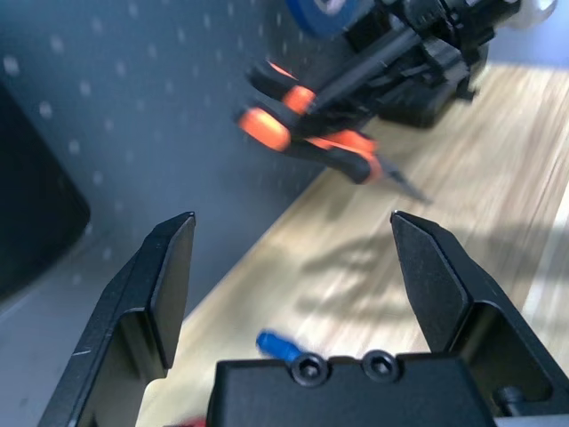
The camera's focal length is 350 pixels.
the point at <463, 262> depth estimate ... 3.5 inches
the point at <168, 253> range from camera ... 3.9 inches
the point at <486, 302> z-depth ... 3.1 inches
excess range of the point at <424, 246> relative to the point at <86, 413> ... 1.6 inches
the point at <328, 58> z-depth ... 14.1 inches
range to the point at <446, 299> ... 3.5 inches
